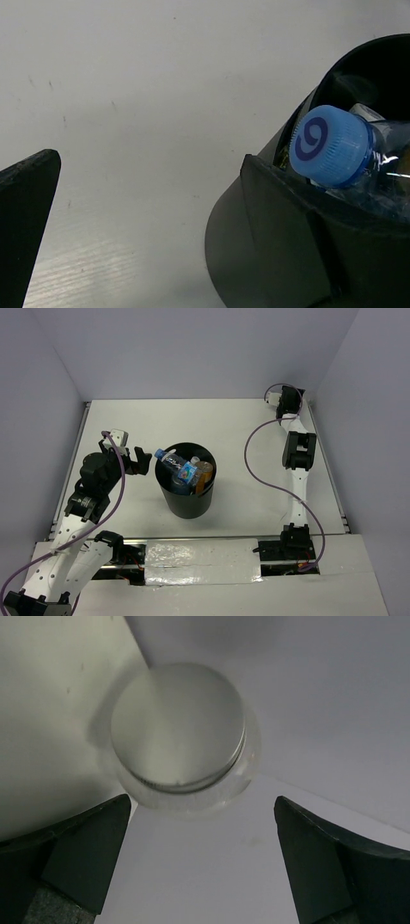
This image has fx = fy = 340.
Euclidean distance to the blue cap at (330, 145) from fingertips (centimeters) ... 7.3
